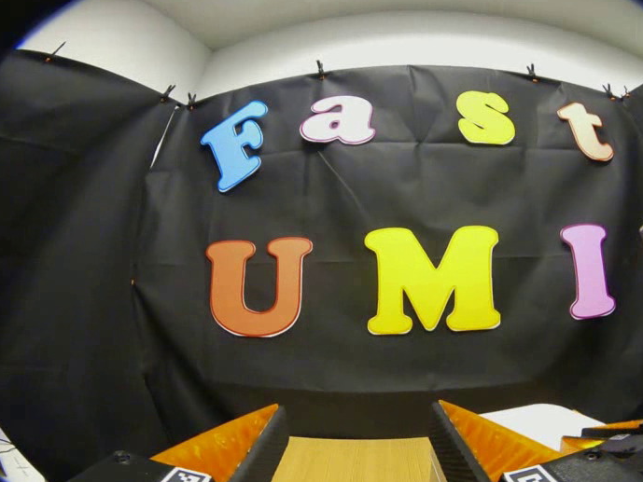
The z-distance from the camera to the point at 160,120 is 37.4 inches.
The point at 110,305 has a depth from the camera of 27.8 inches.
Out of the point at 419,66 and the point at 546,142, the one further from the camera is the point at 419,66.
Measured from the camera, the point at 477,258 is 25.9 inches away.
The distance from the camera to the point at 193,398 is 28.9 inches.
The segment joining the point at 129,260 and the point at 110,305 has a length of 6.7 inches.
